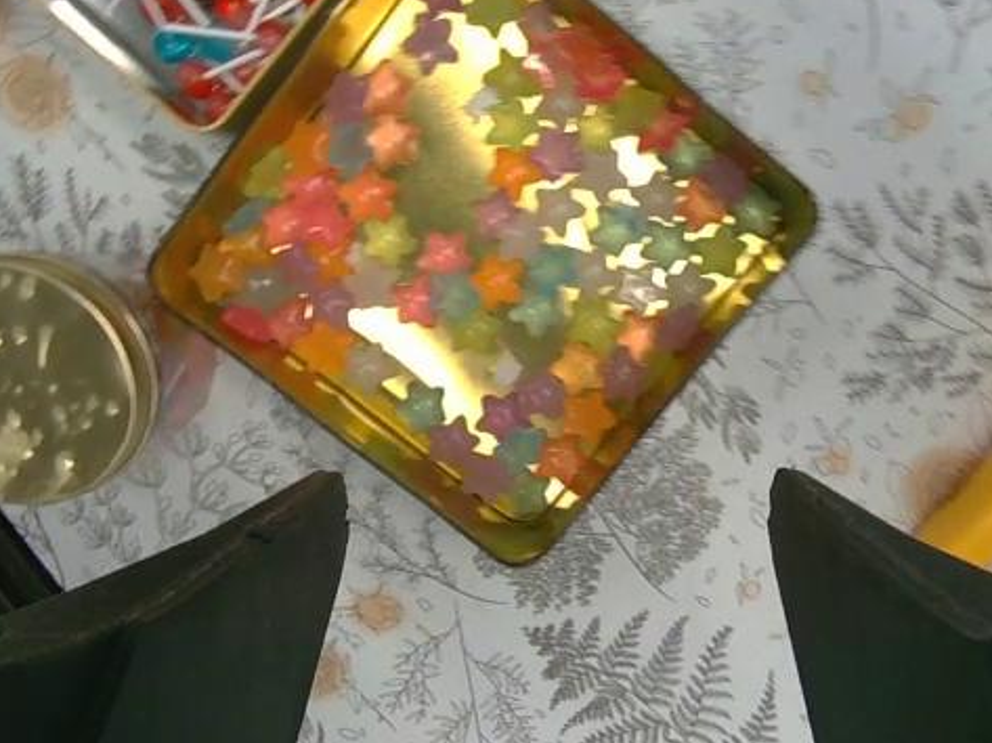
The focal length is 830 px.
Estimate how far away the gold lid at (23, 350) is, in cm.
27.8
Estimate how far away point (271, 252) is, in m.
0.32
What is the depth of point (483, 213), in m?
0.32
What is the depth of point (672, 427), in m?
0.34
